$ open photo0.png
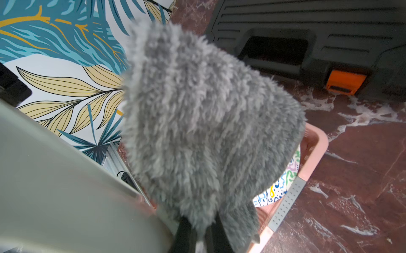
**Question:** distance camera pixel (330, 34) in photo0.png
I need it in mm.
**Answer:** 206 mm or so.

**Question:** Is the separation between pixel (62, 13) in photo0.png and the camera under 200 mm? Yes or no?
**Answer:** No.

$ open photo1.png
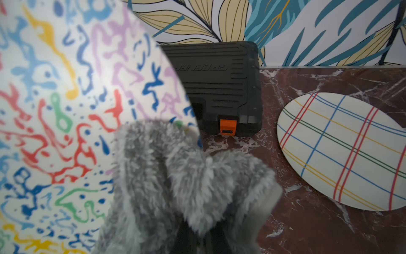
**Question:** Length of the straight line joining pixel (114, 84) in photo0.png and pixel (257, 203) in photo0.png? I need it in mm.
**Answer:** Best guess: 669 mm.

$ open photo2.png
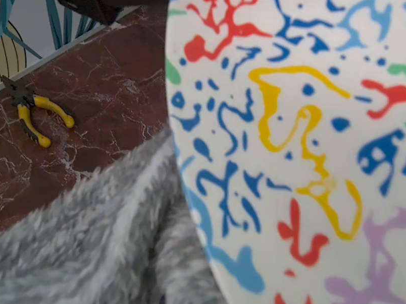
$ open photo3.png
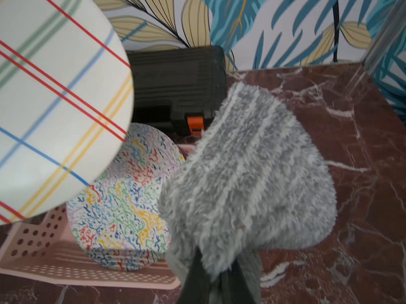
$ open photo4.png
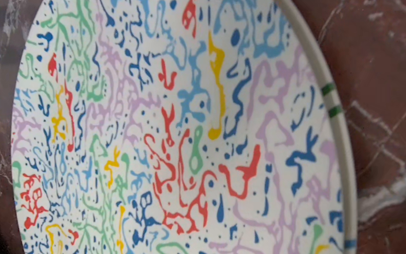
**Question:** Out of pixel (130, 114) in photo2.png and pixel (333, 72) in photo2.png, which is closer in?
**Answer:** Pixel (333, 72) in photo2.png, by the look of it.

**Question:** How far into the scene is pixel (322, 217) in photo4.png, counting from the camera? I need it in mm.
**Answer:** Estimated at 107 mm.

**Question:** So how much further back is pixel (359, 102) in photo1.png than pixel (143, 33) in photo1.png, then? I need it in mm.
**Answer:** Pixel (359, 102) in photo1.png is farther by 279 mm.

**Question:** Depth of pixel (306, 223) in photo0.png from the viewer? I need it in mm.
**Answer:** 243 mm.

